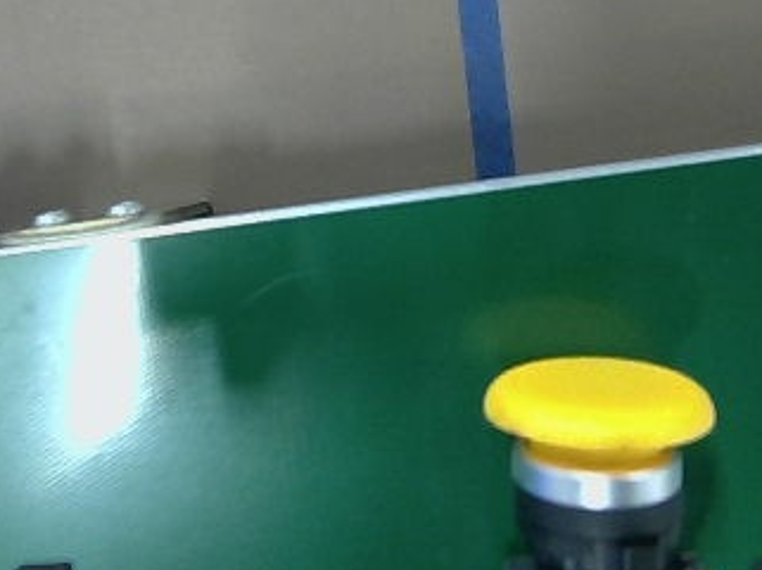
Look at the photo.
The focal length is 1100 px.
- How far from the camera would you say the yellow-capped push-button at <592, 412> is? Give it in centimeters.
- 19.6 cm
